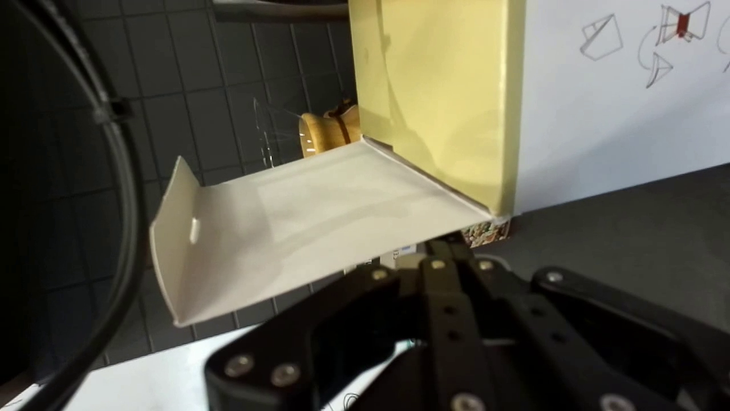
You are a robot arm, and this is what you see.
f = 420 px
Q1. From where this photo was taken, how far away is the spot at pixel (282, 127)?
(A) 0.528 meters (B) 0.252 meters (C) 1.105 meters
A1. A

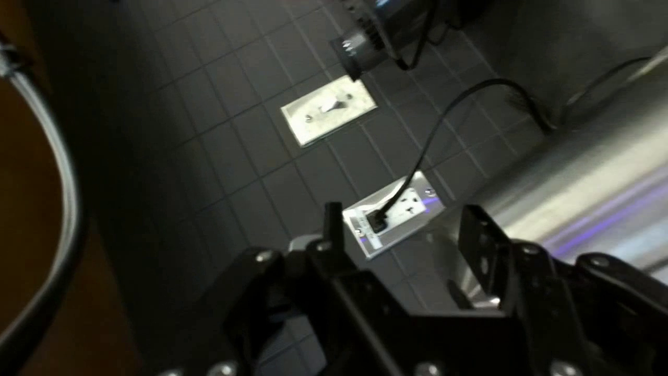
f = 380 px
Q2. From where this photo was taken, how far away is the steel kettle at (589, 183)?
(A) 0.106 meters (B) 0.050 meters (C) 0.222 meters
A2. C

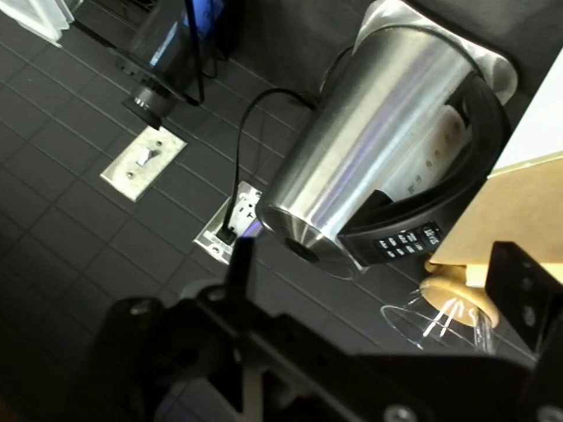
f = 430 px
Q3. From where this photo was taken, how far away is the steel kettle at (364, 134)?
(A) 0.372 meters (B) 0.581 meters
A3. A

